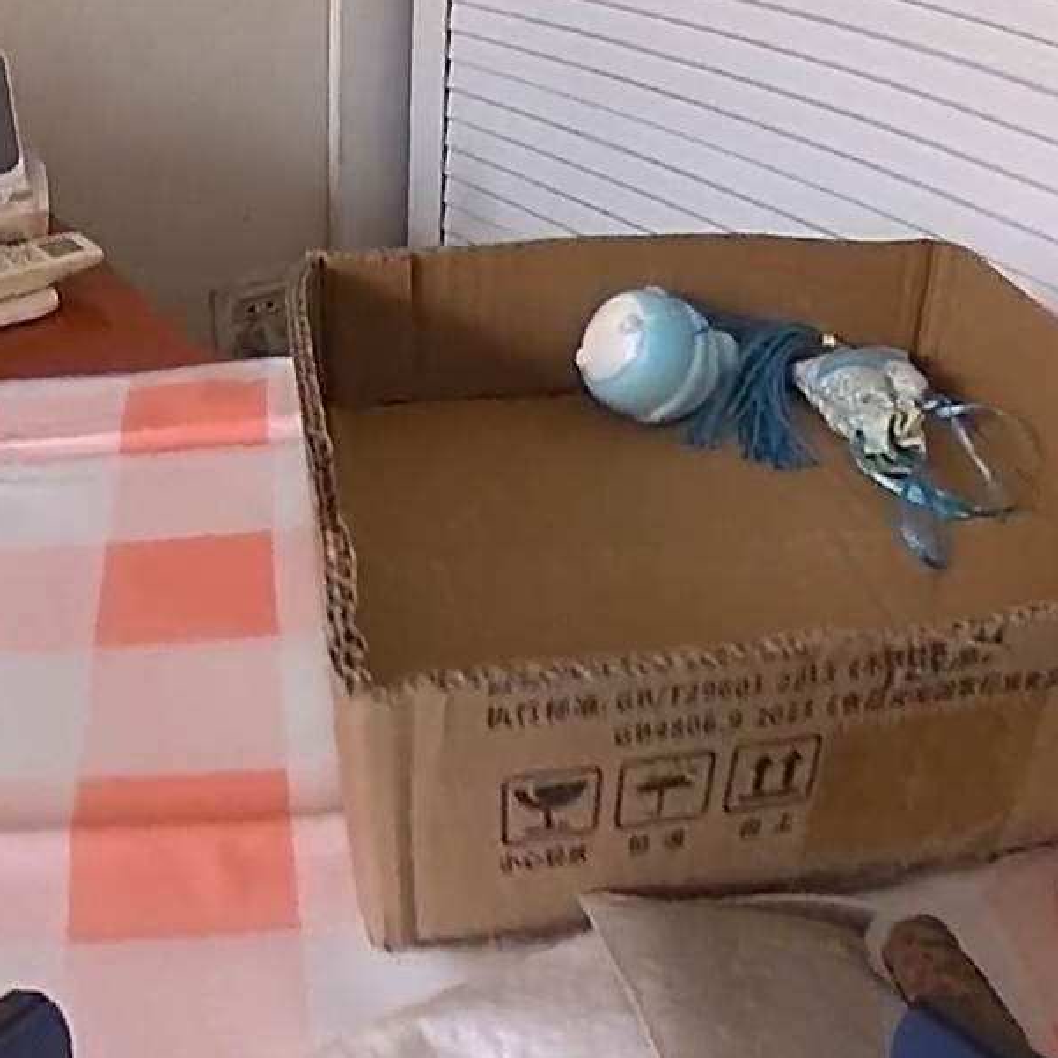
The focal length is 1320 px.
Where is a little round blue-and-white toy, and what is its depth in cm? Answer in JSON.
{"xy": [648, 360], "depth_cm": 42.1}
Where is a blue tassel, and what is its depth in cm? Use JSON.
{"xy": [745, 416], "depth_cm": 44.6}
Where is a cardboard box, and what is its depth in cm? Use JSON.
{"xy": [638, 710], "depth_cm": 24.4}
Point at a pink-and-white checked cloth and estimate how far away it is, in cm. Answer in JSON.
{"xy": [32, 726], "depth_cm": 33.3}
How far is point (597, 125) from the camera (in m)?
0.839
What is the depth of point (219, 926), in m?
0.286
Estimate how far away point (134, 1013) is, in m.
0.266
